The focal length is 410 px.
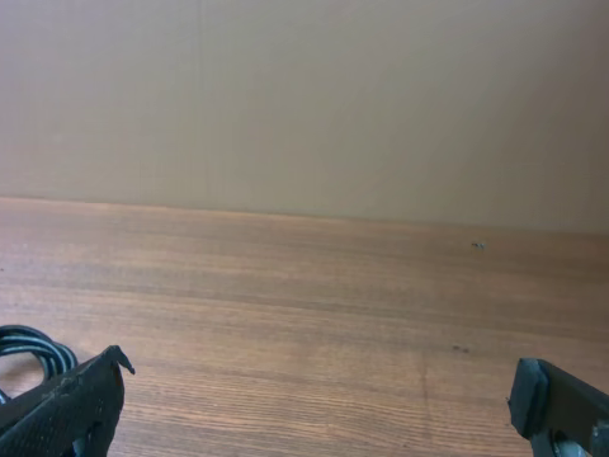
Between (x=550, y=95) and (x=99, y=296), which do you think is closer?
(x=99, y=296)

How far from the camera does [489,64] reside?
531 millimetres

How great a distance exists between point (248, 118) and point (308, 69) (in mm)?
112

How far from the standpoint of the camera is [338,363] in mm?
359

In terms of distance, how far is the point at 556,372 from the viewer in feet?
0.266

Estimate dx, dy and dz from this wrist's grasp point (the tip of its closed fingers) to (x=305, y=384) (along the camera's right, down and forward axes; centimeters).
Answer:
(-0.4, 9.3, 24.3)

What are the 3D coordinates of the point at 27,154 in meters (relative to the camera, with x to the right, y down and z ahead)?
(-0.434, -0.117, 0.660)

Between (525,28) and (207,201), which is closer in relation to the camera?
(525,28)

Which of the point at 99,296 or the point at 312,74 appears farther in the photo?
the point at 312,74

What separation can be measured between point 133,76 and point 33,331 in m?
0.384

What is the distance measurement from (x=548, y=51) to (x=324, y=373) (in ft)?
1.621

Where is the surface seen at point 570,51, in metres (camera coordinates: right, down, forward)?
(0.345, -0.230, 0.512)

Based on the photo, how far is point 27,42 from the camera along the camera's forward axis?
23.16 inches

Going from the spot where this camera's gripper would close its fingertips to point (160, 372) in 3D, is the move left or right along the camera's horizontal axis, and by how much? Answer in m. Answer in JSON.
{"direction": "left", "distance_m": 0.124}

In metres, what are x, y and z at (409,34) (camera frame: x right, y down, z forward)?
(0.137, -0.253, 0.528)

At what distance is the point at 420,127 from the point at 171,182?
385mm

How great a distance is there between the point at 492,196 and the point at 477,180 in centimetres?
3.5

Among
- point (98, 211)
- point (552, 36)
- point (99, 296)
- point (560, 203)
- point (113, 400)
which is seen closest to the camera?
point (113, 400)

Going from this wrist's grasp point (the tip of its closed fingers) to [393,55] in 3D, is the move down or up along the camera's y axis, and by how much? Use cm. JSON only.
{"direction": "up", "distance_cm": 26.5}

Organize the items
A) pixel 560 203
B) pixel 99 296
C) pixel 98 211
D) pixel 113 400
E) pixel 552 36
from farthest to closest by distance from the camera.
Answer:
pixel 98 211 → pixel 560 203 → pixel 552 36 → pixel 99 296 → pixel 113 400

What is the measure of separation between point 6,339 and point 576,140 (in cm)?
69.3

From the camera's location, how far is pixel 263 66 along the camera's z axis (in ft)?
1.855

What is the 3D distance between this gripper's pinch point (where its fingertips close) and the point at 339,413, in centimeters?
24.3

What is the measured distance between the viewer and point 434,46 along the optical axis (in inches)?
20.87

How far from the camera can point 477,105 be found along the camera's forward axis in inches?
21.77

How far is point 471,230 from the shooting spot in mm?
612

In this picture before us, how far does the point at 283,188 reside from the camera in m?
0.636
